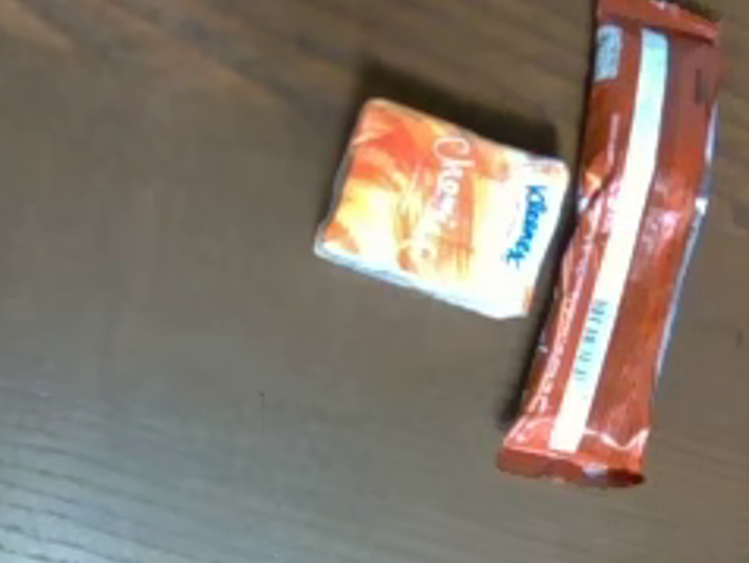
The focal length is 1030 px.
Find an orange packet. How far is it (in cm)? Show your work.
Location: (580, 429)
Edge pixels: (570, 479), (674, 6)
Apparent size = sqrt((674 - 570)^2 + (479 - 6)^2) = 484 px
Real size ≈ 17.1 cm
Distance from the camera = focal length * real size / apparent size = 1030 * 17.1 / 484 = 36.4 cm
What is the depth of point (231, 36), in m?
0.350
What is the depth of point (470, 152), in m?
0.334
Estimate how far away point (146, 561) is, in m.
0.357
